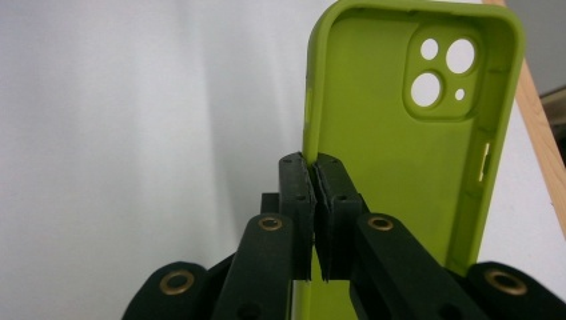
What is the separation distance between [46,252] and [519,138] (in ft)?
1.26

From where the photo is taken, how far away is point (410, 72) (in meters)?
0.09

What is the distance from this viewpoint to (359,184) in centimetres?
10.6

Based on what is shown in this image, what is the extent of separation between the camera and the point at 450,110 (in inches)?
3.91

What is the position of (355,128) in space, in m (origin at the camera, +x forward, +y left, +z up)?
(0.099, -0.025, 0.011)

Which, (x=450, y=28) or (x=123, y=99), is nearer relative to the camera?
(x=450, y=28)

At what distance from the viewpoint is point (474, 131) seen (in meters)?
0.10

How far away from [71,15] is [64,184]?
0.09m

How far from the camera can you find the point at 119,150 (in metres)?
0.15

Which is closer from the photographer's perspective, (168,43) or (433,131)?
(433,131)

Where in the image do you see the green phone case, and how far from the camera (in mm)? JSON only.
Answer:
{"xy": [401, 166], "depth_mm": 103}

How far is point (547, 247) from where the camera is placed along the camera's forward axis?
25.8 cm

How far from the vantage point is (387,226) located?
6.4 centimetres

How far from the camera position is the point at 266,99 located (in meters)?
0.19

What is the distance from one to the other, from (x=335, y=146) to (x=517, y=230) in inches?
9.66

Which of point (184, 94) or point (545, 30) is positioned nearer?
point (184, 94)

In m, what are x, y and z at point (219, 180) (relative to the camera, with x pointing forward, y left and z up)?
(0.164, 0.035, -0.012)

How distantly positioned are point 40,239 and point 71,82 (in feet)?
0.26
